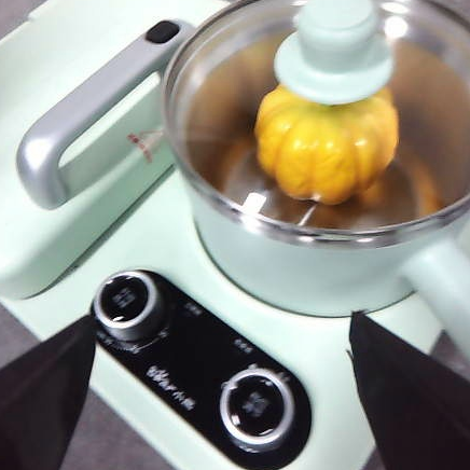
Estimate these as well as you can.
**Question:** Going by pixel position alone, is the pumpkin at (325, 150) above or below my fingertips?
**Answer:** above

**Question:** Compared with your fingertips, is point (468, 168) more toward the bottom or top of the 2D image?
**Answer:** top

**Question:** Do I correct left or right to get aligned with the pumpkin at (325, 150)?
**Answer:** right

